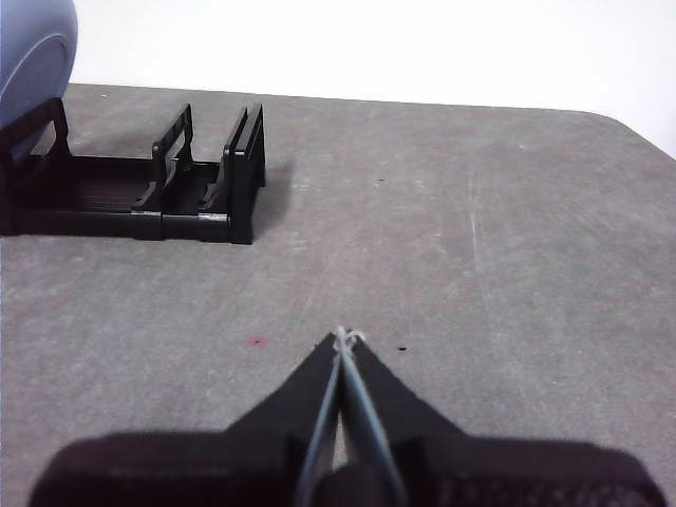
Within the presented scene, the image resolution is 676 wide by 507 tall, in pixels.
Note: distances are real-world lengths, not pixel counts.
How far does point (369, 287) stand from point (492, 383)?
10.9 cm

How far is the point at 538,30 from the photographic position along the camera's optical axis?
0.68 m

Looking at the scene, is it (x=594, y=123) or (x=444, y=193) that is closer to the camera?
(x=444, y=193)

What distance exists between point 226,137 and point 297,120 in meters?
0.11

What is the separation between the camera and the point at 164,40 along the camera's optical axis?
27.38 inches

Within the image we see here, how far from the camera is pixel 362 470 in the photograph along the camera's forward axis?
8.4 cm

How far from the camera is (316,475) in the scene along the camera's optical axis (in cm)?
8.7

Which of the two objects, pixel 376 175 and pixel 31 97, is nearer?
pixel 31 97

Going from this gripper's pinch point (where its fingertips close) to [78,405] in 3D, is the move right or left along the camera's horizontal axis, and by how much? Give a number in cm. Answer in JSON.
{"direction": "left", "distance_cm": 13.8}

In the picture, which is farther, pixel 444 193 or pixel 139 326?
pixel 444 193

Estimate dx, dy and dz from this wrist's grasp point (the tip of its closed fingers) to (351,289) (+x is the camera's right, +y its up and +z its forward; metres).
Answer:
(0.004, -0.001, 0.207)

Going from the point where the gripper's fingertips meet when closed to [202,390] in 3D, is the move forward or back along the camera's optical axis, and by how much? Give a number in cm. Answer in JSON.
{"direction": "forward", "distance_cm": 12.6}

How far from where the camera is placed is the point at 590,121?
2.345ft

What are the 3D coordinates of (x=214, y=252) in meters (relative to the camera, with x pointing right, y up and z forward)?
(-0.102, -0.001, 0.371)

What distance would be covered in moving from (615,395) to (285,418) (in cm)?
25.8

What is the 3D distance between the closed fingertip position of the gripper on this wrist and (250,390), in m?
0.15

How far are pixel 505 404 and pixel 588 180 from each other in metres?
0.36

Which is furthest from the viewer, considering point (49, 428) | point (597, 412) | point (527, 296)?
point (527, 296)

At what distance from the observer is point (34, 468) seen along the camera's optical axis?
0.709 feet

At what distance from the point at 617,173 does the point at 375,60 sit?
368mm

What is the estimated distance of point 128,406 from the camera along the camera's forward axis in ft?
0.81

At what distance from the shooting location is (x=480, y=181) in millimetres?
511

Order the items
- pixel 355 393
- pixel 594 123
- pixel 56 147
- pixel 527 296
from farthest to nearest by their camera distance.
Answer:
pixel 594 123 > pixel 56 147 > pixel 527 296 > pixel 355 393

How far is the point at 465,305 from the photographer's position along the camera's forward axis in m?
0.33

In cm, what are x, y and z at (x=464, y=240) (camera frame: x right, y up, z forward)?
(10.1, 1.0, 40.8)

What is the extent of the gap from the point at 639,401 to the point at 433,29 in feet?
1.89

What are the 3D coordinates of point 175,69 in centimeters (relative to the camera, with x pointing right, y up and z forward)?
(-25.6, 27.4, 71.7)
